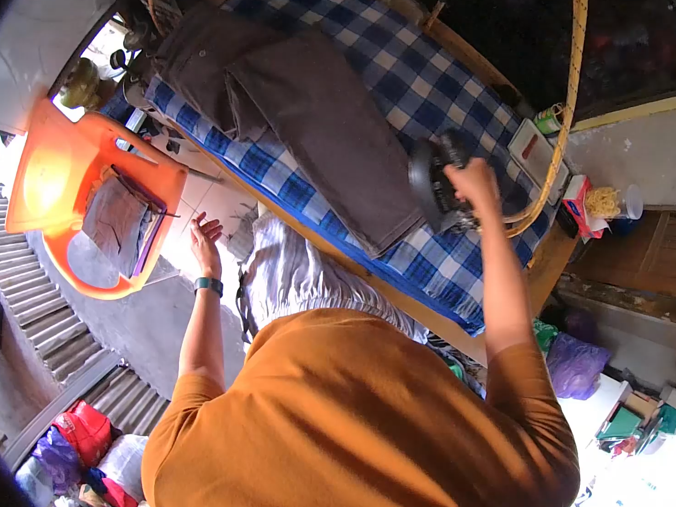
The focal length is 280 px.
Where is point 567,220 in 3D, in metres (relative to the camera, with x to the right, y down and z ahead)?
(0.631, -0.085, 0.590)

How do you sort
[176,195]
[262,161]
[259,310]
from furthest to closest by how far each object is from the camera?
[176,195], [262,161], [259,310]

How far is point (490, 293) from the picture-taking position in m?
0.37

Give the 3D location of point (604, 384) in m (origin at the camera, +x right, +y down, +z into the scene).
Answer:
(1.231, 0.673, 0.779)

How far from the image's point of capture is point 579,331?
1060 mm

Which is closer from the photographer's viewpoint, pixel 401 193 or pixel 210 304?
pixel 210 304

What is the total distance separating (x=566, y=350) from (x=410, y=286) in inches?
43.39

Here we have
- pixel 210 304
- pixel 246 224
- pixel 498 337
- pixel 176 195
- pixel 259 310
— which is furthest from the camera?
pixel 246 224

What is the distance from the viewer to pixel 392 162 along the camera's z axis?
1.733 feet

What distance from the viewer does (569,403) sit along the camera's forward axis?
0.89m

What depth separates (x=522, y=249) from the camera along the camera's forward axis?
1.862 ft

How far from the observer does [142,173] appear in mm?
704

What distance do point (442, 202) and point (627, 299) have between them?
4.074 ft

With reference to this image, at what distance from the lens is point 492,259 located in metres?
0.38

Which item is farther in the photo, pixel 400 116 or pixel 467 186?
pixel 400 116

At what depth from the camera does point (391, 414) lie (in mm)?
183

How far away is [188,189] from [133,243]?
531 mm

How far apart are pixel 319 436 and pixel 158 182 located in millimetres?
850

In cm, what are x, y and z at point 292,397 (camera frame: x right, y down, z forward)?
(-3.6, 10.7, 19.0)

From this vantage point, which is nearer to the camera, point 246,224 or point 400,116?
point 400,116

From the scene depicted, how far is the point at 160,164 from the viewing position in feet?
2.44

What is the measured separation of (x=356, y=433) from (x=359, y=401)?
2.9 centimetres

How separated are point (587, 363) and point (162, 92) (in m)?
1.80
